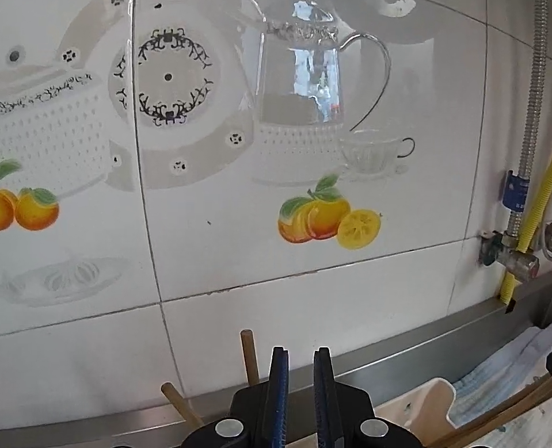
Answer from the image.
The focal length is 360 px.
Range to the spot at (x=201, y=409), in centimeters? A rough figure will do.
I'd estimate 29 centimeters.
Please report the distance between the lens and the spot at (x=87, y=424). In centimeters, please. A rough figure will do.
Maybe 26 centimeters.
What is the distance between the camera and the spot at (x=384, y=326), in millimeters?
Its depth is about 366 millimeters.
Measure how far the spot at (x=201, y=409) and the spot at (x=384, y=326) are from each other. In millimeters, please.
They're about 214 millimeters apart.
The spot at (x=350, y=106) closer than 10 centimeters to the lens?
No.
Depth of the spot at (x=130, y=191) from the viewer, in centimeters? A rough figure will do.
Around 23 centimeters.
